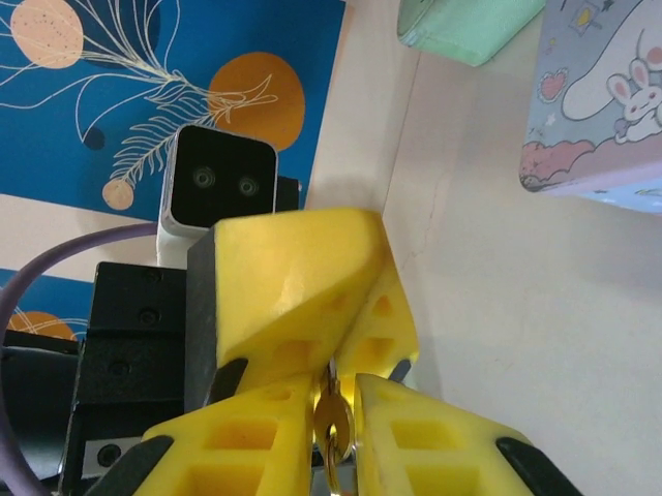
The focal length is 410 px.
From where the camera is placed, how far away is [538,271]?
281mm

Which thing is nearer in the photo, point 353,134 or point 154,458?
point 154,458

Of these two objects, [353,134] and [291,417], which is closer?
[291,417]

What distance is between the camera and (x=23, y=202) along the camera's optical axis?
0.64 m

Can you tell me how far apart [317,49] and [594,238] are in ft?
1.84

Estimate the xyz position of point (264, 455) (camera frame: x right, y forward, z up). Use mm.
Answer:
(-10, 61, -31)

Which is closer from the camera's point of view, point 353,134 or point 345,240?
point 345,240

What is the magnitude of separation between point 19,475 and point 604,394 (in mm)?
264

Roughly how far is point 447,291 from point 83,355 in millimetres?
350

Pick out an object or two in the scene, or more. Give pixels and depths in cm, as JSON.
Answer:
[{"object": "brass padlock", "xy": [331, 421], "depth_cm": 8.9}]

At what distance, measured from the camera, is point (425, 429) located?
7.3cm

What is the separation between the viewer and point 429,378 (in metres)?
0.41

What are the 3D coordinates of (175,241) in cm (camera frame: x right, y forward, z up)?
(-6.0, 15.8, 0.3)

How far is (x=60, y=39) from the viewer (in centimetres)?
60.3

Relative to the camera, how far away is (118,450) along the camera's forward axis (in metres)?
0.11

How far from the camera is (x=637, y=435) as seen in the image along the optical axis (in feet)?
0.63

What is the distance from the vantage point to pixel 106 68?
621 millimetres

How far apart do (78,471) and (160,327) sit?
42 millimetres
